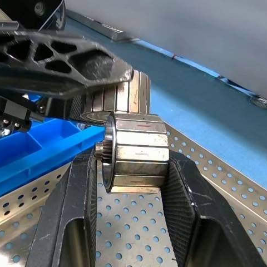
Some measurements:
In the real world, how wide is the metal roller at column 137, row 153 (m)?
0.029 meters
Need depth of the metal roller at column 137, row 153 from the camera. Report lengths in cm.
8.2 centimeters
